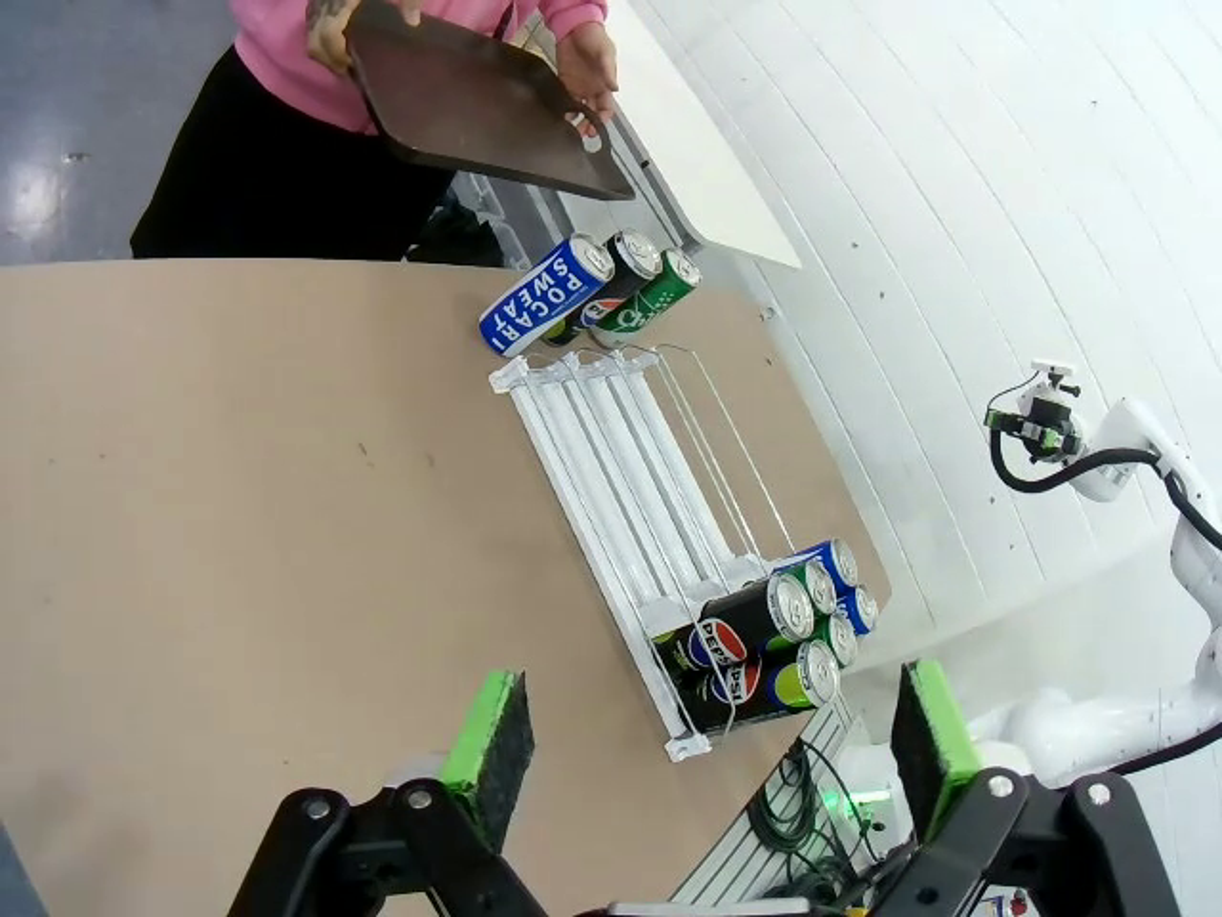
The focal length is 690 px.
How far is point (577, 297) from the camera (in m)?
0.57
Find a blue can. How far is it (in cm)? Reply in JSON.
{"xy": [579, 266], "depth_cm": 55.1}
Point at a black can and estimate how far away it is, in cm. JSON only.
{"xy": [791, 682], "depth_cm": 50.8}
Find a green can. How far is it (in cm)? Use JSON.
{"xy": [676, 281], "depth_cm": 68.0}
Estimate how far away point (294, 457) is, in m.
0.43
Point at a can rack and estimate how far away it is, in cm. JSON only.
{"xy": [638, 511], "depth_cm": 66.7}
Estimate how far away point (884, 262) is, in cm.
188.7
